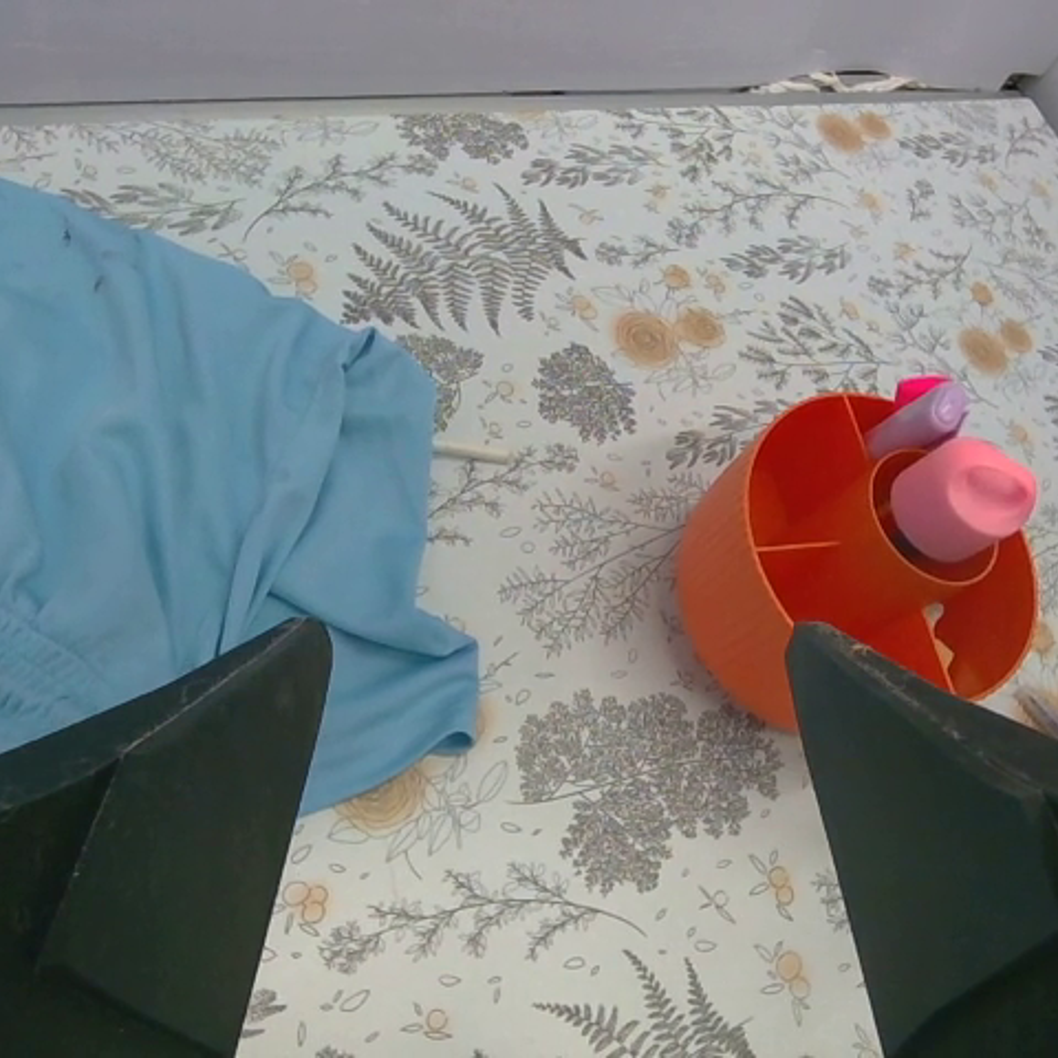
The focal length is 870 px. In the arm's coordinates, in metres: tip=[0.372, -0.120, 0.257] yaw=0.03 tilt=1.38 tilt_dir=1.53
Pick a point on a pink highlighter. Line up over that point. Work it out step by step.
Pink highlighter: at (966, 497)
Going straight down, the gripper lands at: (373, 843)
Gap right in the picture ≈ 0.181 m
Gap up in the picture ≈ 0.107 m
Picture right, in the arm's axes = (cos(yaw), sin(yaw)) = (cos(0.03), sin(0.03)) = (1.000, 0.030)
Picture up, in the arm's axes = (-sin(yaw), cos(yaw)) = (-0.030, 1.000)
Move = gap right * picture right + gap up * picture up = 0.181 * (1.000, 0.030) + 0.107 * (-0.030, 1.000) = (0.178, 0.112) m
New position = tip + move = (0.372, -0.120) + (0.178, 0.112) = (0.550, -0.008) m
Distance to move = sqrt(0.178^2 + 0.112^2) = 0.210 m
Lined up before the move (within 0.02 m)? 0.210 >= 0.02, so no
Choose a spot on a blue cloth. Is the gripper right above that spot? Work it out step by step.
Blue cloth: at (144, 463)
Going straight down, the gripper lands at: (373, 843)
Gap right in the picture ≈ -0.112 m
Gap up in the picture ≈ 0.137 m
Picture right, in the arm's axes = (cos(yaw), sin(yaw)) = (cos(0.03), sin(0.03)) = (1.000, 0.030)
Picture up, in the arm's axes = (-sin(yaw), cos(yaw)) = (-0.030, 1.000)
Move = gap right * picture right + gap up * picture up = -0.112 * (1.000, 0.030) + 0.137 * (-0.030, 1.000) = (-0.116, 0.134) m
New position = tip + move = (0.372, -0.120) + (-0.116, 0.134) = (0.256, 0.014) m
Distance to move = sqrt((-0.116)^2 + 0.134^2) = 0.177 m
Lined up (within 0.02 m)? 0.177 >= 0.02, so no
